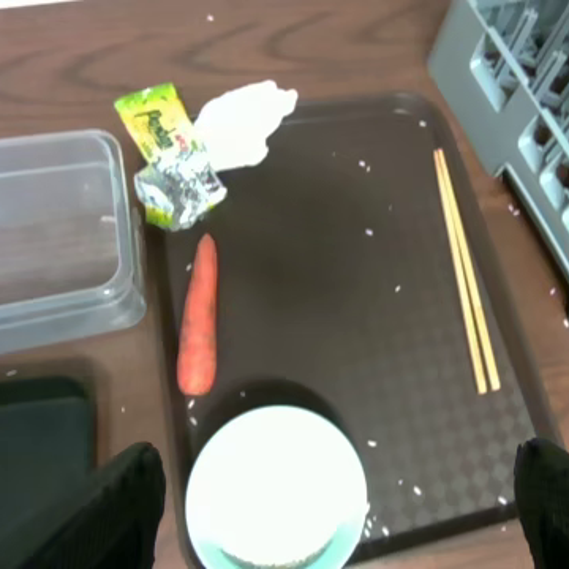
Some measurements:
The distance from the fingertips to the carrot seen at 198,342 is 31.7 centimetres.
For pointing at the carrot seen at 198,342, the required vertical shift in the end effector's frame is down.
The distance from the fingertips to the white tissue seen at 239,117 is 43.6 centimetres.
